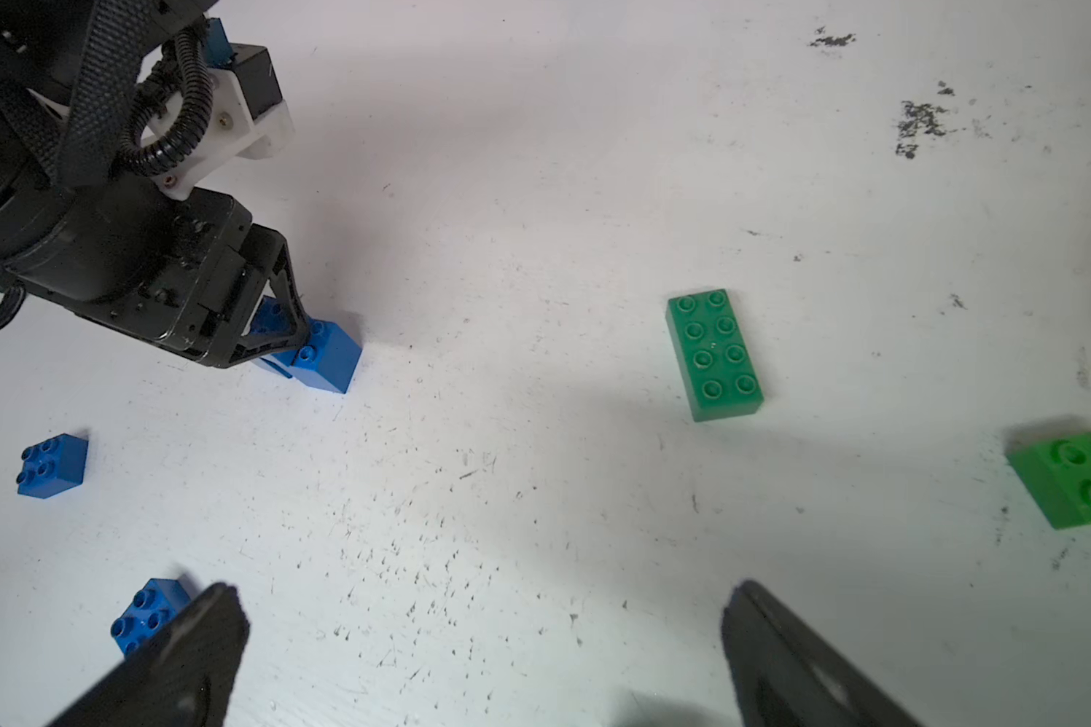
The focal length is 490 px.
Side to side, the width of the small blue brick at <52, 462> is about 1.6 inches.
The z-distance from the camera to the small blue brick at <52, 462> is 13.2 inches.
